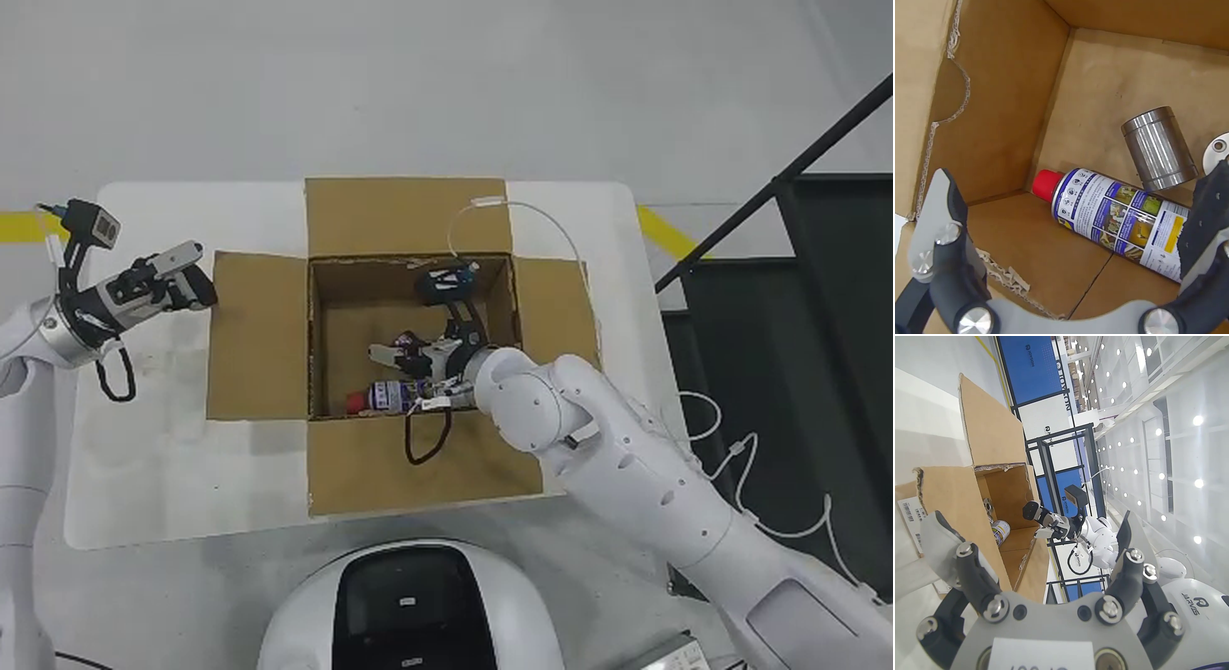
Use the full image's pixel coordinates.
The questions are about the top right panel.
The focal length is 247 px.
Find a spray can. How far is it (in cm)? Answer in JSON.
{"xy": [1120, 225], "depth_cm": 22.1}
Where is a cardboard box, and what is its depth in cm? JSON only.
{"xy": [1007, 76], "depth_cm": 23.4}
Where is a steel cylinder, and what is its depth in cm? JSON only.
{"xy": [1158, 148], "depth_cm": 21.8}
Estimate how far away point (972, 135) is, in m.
0.223
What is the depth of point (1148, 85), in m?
0.268
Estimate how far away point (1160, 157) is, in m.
0.218
